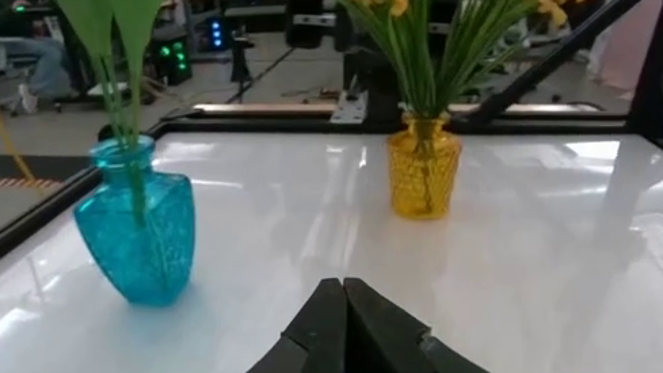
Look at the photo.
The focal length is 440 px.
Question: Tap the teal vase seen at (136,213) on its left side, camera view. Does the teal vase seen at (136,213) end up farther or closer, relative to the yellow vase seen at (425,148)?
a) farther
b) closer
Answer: b

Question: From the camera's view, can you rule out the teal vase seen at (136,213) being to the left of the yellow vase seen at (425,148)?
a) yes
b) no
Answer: b

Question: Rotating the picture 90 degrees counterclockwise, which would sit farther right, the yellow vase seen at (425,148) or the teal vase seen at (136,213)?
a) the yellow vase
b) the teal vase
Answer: b

